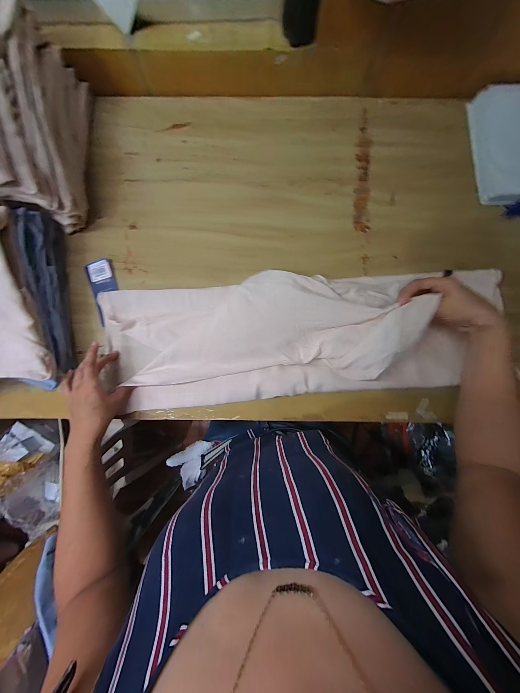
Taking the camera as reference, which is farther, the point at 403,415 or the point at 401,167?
the point at 401,167

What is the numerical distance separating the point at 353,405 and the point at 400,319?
0.505ft

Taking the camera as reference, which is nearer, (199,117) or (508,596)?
(508,596)

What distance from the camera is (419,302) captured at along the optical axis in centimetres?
33.7

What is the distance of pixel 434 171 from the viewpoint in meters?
0.439

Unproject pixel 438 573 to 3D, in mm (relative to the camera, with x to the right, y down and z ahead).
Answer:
(121, 153, 161)

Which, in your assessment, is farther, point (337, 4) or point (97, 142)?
point (97, 142)

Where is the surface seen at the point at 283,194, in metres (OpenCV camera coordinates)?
(0.044, -0.281, 0.441)

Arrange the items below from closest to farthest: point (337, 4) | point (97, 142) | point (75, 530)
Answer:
point (75, 530) → point (337, 4) → point (97, 142)

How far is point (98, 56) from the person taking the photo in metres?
0.403

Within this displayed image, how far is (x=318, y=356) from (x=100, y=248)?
440 millimetres

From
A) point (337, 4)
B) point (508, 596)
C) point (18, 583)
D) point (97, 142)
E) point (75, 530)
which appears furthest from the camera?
point (18, 583)

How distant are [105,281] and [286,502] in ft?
1.484

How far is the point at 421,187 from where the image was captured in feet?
1.482

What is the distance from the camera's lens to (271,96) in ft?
1.469

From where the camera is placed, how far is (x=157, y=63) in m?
0.410

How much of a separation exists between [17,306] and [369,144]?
64.2 centimetres

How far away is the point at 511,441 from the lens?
10.82 inches

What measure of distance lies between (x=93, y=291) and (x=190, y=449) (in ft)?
1.171

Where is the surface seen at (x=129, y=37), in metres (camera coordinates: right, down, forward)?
(-0.218, -0.515, 0.397)

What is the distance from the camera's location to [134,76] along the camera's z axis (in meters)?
0.428

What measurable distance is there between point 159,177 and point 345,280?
40.0 centimetres

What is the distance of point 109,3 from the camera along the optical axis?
0.372 meters
